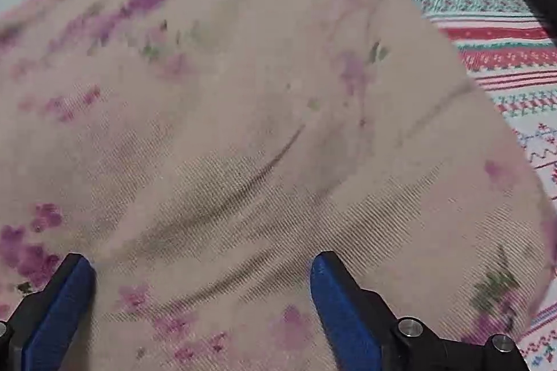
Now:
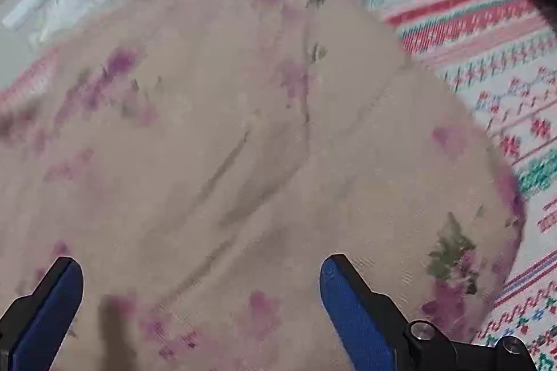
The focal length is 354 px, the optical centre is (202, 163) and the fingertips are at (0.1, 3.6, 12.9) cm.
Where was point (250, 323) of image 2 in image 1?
[282, 335]
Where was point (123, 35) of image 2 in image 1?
out of view
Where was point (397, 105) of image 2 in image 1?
[454, 121]
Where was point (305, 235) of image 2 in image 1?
[355, 247]
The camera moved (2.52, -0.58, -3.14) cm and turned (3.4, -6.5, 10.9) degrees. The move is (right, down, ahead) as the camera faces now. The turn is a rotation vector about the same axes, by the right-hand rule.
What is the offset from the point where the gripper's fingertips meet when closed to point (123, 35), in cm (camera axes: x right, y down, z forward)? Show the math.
Same point in image 1: out of view, so can't triangulate
Estimated depth ≈ 25.7 cm
Right of the camera ≈ -6.1 cm
Down from the camera ≈ -9.9 cm
From the fingertips = (right, down, depth) − fingertips = (-6.1, -9.9, 25.7) − (0.1, 3.6, 12.9) = (-6.2, -13.5, 12.8) cm
Between the fingers? no
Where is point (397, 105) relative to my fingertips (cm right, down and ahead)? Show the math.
Same point in image 1: (454, 121)
Lens distortion: too large to triangulate
Estimated depth ≈ 12.5 cm
Right of the camera ≈ 7.8 cm
Down from the camera ≈ -2.4 cm
From the fingertips = (right, down, depth) − fingertips = (7.8, -2.4, 12.5) − (0.1, 3.6, 12.9) = (7.7, -6.0, -0.4) cm
Between the fingers? no
